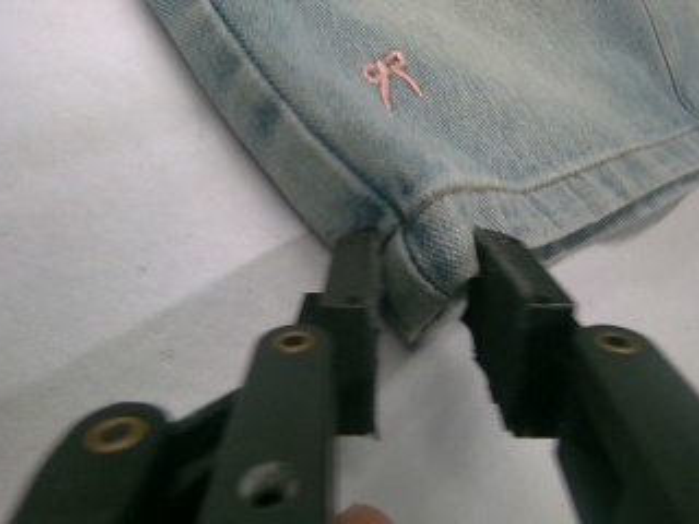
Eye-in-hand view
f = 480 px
**Question:** Check which of point (3, 263) and point (628, 389) is farther from the camera. Reply in plain English.
**Answer:** That would be point (3, 263).

**Question:** How far apart, point to point, are point (3, 263) and point (638, 121)? No need to be exact. Reply in plain English.
**Answer:** Somewhere around 217 millimeters.

**Question:** Tell me by how much point (638, 121) is farther from the camera than point (182, 99). No need to be exact. Reply in plain English.
**Answer:** Estimated 69 millimeters.

**Question:** please estimate depth for point (365, 44)
No need to be exact. Reply in plain English.
**Answer:** That's 132 millimeters.

**Question:** Find the distance between point (444, 457) and the camera. No need to be exact. Reply in plain English.
**Answer:** Its depth is about 104 millimeters.

**Question:** camera to point (577, 437) distance pls
No need to be exact. Reply in plain English.
**Answer:** The depth is 69 millimeters.

